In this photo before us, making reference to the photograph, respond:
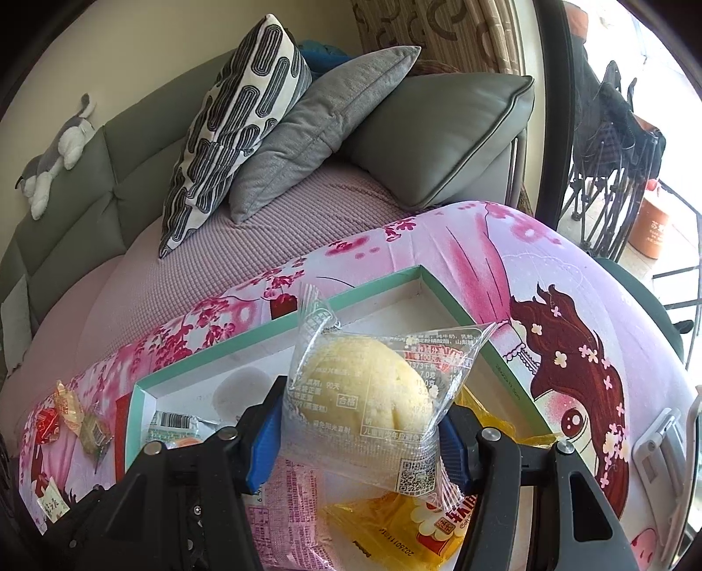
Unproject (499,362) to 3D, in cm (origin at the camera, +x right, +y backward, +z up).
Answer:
(8.8, -14.6, -3.2)

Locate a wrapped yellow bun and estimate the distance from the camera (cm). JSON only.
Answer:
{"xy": [364, 395], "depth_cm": 9.3}

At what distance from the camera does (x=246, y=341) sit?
20.6 cm

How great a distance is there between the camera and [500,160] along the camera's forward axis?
0.33m

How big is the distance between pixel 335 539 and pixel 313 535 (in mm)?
23

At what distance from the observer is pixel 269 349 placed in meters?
0.21

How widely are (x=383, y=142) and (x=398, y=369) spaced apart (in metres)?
0.38

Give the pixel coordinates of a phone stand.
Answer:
(663, 444)

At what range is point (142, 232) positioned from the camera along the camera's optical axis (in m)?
0.64

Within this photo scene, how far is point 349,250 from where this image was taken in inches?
11.15

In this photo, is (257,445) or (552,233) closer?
(257,445)

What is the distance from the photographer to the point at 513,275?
0.21 m

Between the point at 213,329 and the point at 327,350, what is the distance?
195 millimetres

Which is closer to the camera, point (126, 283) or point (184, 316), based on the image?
point (184, 316)

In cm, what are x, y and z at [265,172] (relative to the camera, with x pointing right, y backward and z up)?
(-13.5, -35.1, 20.6)

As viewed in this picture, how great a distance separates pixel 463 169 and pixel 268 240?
283 millimetres

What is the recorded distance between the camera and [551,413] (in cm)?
13.3

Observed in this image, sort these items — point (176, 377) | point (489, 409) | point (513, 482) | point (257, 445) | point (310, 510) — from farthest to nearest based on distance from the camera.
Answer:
point (176, 377) → point (489, 409) → point (310, 510) → point (257, 445) → point (513, 482)

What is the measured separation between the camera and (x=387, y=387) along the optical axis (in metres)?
0.09
